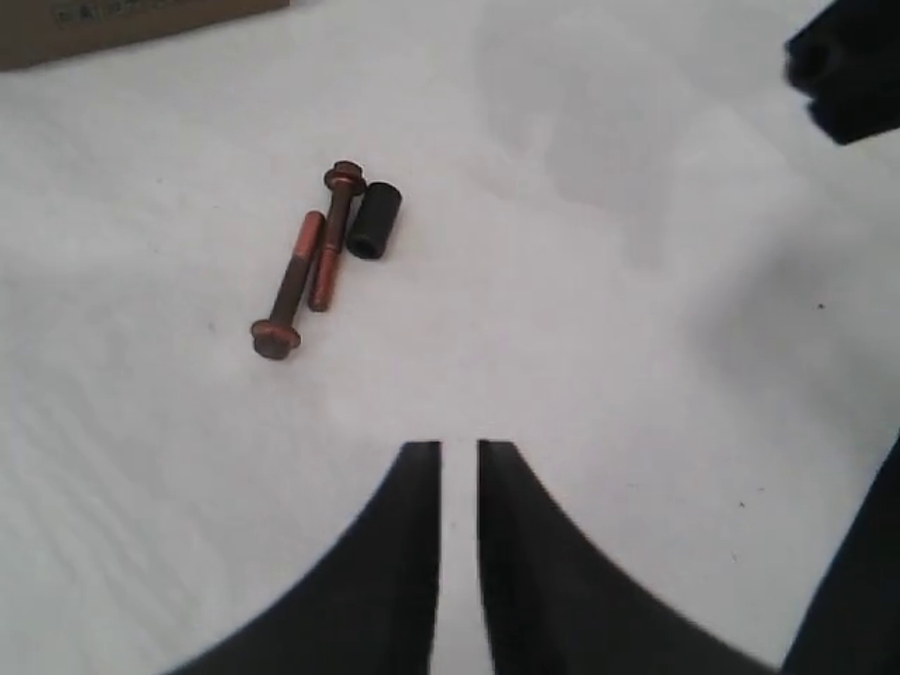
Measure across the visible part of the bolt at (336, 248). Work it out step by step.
Real span ≈ 6.9 cm
Opposite edges: (330, 306), (347, 162)
Span in the image = sqrt((347 - 330)^2 + (306 - 162)^2) = 145 px
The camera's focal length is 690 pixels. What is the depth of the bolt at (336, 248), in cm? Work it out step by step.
Depth = focal length * real span / span in the image = 690 * 6.9 / 145 = 32.8 cm
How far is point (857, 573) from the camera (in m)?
0.31
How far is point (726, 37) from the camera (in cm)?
46.6
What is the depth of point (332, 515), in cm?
26.9
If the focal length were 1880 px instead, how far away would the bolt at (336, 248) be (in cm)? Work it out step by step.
Depth = focal length * real span / span in the image = 1880 * 6.9 / 145 = 89.5 cm
